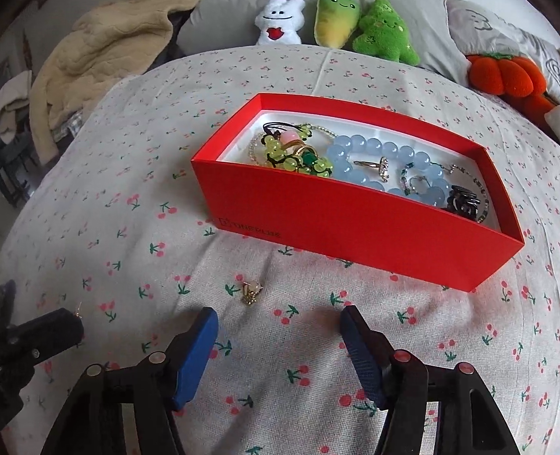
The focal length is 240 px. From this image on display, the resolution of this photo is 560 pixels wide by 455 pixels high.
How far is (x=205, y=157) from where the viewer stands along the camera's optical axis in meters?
0.12

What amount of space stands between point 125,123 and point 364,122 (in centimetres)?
37.2

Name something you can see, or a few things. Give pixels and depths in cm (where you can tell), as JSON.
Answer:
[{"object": "red box", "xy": [355, 226], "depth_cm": 10.8}, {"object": "beige blanket", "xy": [99, 54]}, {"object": "blue bead bracelet", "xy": [374, 150]}, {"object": "orange plush", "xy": [507, 75]}]

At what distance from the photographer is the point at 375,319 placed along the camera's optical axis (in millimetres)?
107

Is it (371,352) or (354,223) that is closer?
(371,352)

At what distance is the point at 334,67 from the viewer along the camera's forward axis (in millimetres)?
296

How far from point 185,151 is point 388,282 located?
199mm

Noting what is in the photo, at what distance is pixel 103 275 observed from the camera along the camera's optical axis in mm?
126

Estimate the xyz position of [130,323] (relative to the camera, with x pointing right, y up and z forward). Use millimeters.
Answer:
(-87, -53, 108)

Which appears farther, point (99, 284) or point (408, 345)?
point (99, 284)

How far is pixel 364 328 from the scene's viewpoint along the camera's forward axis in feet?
0.28

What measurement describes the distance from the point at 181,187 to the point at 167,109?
0.659ft

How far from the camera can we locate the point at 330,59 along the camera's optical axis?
0.31 metres

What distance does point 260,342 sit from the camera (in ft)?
0.34

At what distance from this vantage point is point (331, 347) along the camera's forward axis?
0.327 ft

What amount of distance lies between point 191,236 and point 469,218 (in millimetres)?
163

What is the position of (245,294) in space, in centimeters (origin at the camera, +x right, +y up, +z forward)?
(-1.9, -3.6, 12.1)

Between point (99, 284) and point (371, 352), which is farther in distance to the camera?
point (99, 284)
